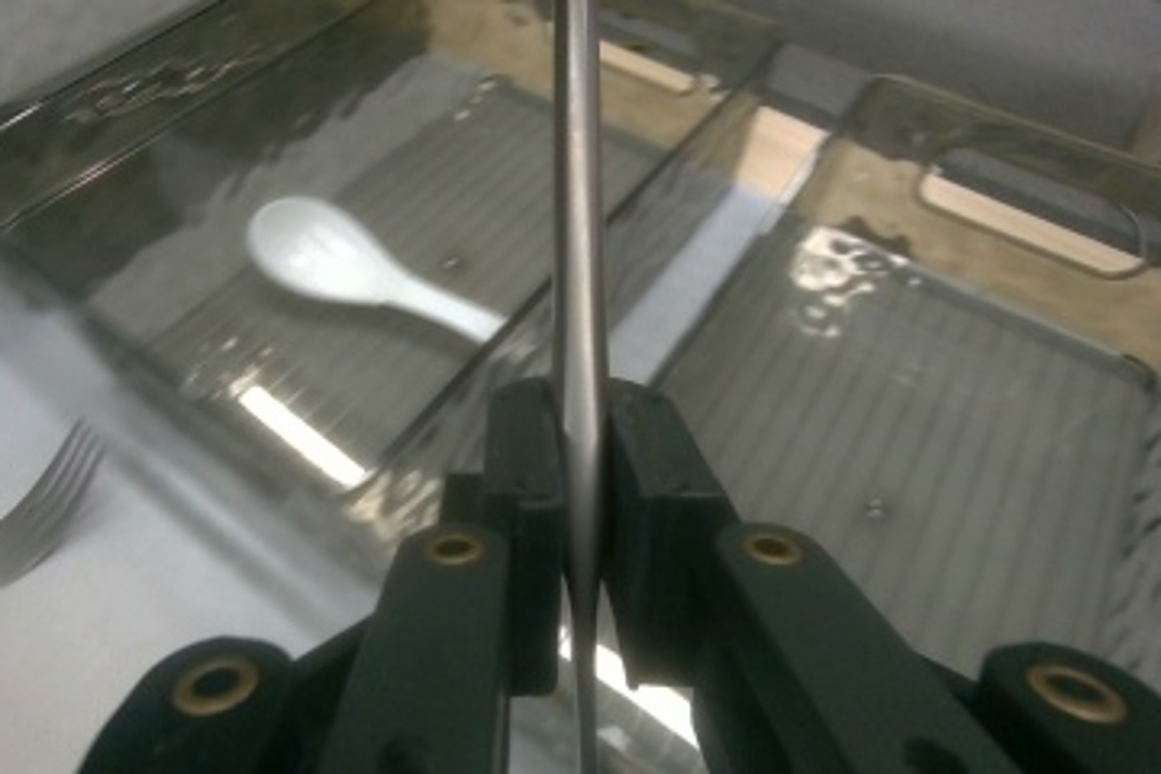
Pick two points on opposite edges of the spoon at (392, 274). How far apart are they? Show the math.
Physical size ~ 9.8 cm
Edge pixels: (251, 227), (480, 304)
Size in the image = sqrt((480 - 251)**2 + (304 - 227)**2) = 242 px
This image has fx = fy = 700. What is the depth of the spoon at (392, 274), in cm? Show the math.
Distance = focal length * physical size / size in the image = 700 * 9.8 / 242 = 28.3 cm
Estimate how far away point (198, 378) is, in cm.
27.4
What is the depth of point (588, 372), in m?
0.095
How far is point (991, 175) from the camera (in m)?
0.268
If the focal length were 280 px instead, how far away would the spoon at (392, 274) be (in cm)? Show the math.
Distance = focal length * physical size / size in the image = 280 * 9.8 / 242 = 11.3 cm
